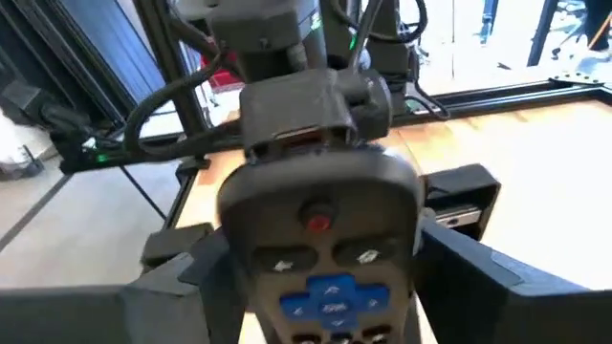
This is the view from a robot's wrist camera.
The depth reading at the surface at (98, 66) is 2487 millimetres.
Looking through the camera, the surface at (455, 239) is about 82 millimetres away.
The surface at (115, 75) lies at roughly 2600 millimetres from the camera.
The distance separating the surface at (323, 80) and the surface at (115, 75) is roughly 3097 millimetres.
